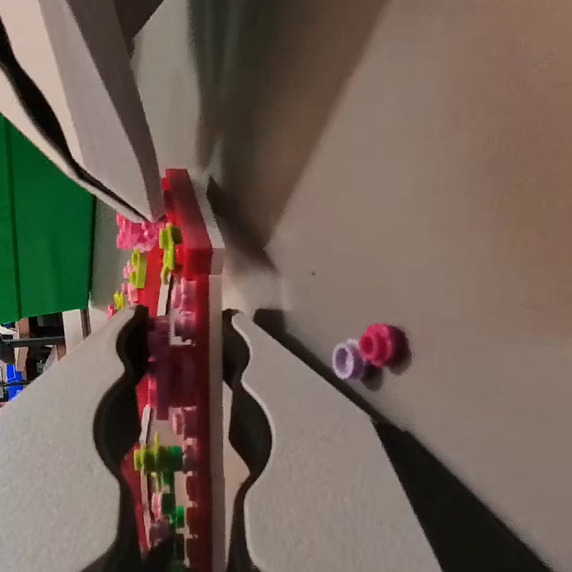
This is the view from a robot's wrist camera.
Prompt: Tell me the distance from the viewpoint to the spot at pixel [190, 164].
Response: Roughly 188 mm.

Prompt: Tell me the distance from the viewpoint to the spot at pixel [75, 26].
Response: Roughly 116 mm.

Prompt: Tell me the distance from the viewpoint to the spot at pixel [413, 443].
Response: Roughly 94 mm.

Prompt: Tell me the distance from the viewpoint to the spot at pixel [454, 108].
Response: Roughly 90 mm.

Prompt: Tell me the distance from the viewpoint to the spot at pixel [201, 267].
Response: Roughly 134 mm.

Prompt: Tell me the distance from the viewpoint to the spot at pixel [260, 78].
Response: Roughly 142 mm.

